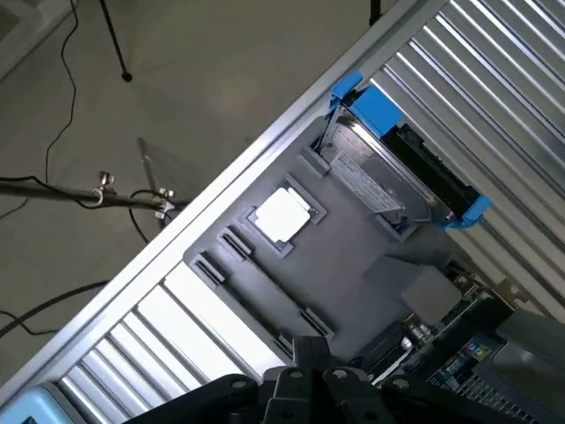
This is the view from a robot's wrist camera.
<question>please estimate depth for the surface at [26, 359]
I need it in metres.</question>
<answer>About 1.210 metres</answer>
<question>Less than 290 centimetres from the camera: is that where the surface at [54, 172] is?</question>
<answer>Yes</answer>
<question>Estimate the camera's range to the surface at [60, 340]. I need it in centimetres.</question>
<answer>About 35.5 centimetres</answer>
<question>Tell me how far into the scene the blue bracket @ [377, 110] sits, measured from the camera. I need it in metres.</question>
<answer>About 0.201 metres</answer>
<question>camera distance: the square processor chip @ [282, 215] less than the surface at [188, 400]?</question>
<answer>No</answer>
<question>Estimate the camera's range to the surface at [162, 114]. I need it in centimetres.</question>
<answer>About 123.1 centimetres</answer>
